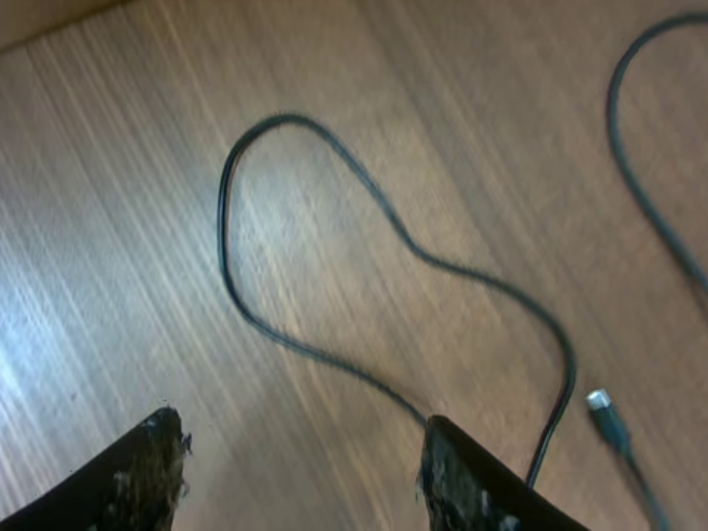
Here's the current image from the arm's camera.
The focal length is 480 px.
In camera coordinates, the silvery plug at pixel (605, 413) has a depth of 9 inches.
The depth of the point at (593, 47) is 10 inches.
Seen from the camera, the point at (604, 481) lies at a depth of 9 inches.
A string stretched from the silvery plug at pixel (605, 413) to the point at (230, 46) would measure 10 inches.
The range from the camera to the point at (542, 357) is 9 inches.
